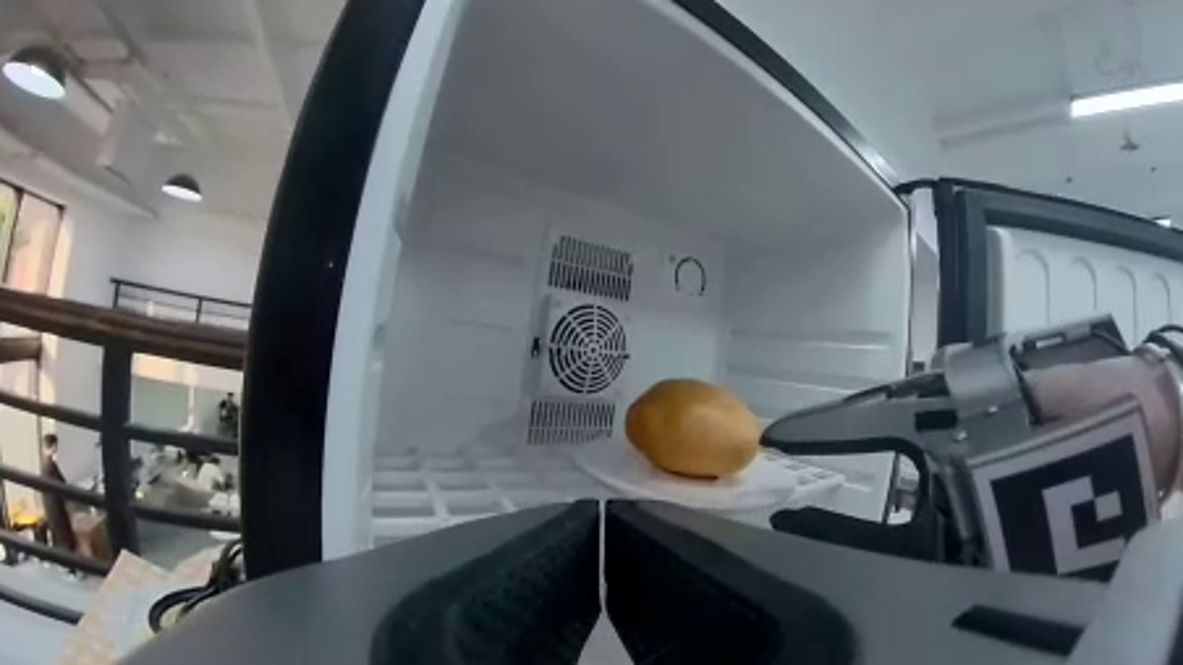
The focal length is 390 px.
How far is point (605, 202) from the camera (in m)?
0.360
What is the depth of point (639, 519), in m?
0.096
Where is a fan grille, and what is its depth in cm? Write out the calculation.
Pixel: (587, 339)
Edge pixels: (587, 305), (587, 394)
Apparent size = 394 − 305 = 89 px
Actual size ≈ 8.2 cm
Distance from the camera = focal length × actual size / apparent size = 390 × 8.2 / 89 = 35.9 cm
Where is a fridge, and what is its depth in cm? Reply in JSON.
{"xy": [558, 189], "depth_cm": 33.3}
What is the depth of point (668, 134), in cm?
23.4
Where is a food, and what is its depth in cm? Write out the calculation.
Pixel: (692, 428)
Edge pixels: (693, 380), (693, 475)
Apparent size = 475 − 380 = 95 px
Actual size ≈ 6.2 cm
Distance from the camera = focal length × actual size / apparent size = 390 × 6.2 / 95 = 25.5 cm
